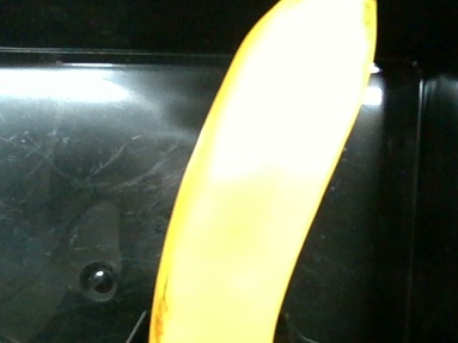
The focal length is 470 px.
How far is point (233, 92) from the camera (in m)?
0.111
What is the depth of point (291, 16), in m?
0.109
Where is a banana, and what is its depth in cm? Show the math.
Pixel: (252, 213)
Edges: (179, 191), (308, 229)
Size in the image = sqrt((308 - 179)^2 + (229 - 191)^2) = 134 px
Actual size: about 3.4 cm
Distance from the camera = focal length * actual size / size in the image = 470 * 3.4 / 134 = 11.9 cm
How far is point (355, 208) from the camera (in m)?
0.220
